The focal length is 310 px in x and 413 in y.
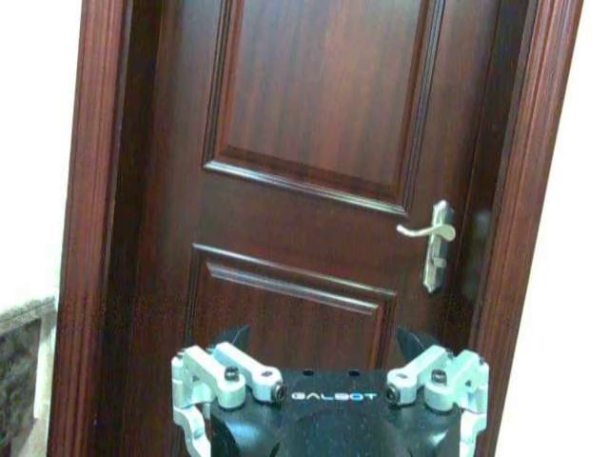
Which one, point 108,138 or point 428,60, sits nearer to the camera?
point 108,138

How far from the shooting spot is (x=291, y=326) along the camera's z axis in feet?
2.202

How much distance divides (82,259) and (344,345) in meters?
0.520

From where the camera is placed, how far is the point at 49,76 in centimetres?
56.3

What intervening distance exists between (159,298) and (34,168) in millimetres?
282

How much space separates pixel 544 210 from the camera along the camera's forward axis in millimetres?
559

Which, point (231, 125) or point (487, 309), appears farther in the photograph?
point (231, 125)

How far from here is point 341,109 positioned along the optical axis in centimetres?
64.1

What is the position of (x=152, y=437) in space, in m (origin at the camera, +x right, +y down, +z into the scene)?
(-0.350, 0.344, 0.691)

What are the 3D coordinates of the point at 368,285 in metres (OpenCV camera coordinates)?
(0.125, 0.086, 0.666)

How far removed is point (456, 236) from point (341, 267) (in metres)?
0.243

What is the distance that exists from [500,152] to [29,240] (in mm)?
870

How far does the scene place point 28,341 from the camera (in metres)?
0.539

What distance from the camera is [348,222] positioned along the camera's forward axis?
656mm

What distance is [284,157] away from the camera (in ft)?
2.122

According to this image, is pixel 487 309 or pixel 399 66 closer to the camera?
pixel 487 309

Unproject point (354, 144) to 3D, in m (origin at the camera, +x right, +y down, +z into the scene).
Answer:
(0.092, -0.135, 0.645)

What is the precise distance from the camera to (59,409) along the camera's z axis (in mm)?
579

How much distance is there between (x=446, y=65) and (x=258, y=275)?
505 millimetres

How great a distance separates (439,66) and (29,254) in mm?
829

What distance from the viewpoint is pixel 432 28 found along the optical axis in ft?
2.065
